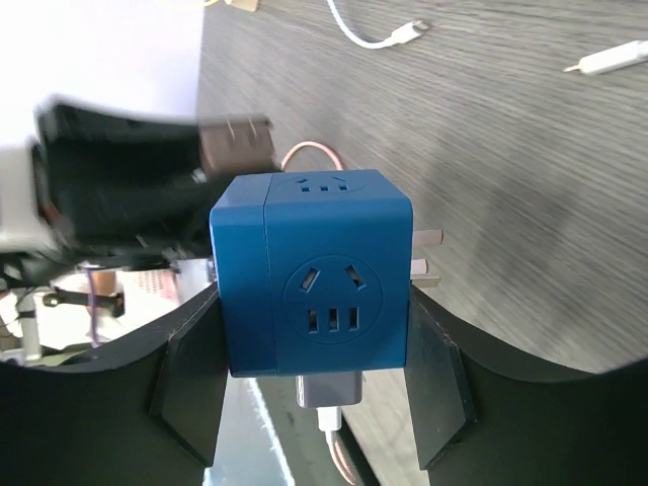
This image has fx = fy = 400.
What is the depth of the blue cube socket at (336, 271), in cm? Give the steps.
True size ≈ 5.6 cm
Edges: (217, 276), (409, 269)
Apparent size = sqrt((409 - 217)^2 + (276 - 269)^2) = 192 px
Distance from the camera = focal length * true size / apparent size = 400 * 5.6 / 192 = 11.7 cm
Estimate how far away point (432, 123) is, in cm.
20.2
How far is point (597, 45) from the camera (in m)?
0.133
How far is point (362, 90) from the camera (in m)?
0.253
